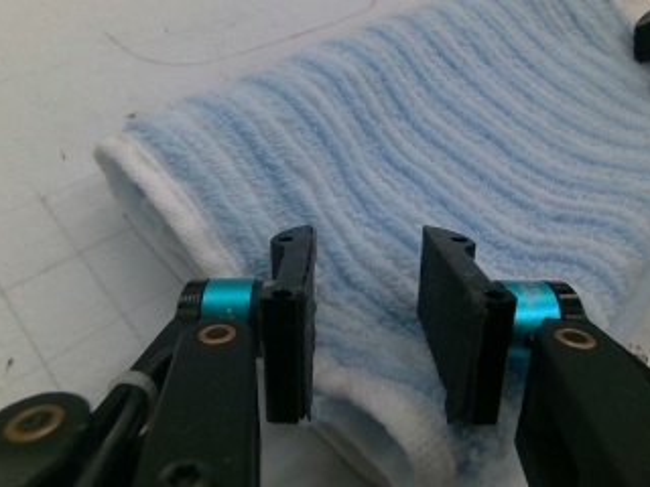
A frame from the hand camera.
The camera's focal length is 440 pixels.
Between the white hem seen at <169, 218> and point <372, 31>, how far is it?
127 millimeters
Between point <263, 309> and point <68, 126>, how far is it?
116 millimeters
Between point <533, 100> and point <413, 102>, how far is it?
61 millimeters
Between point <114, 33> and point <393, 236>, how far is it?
147 millimeters
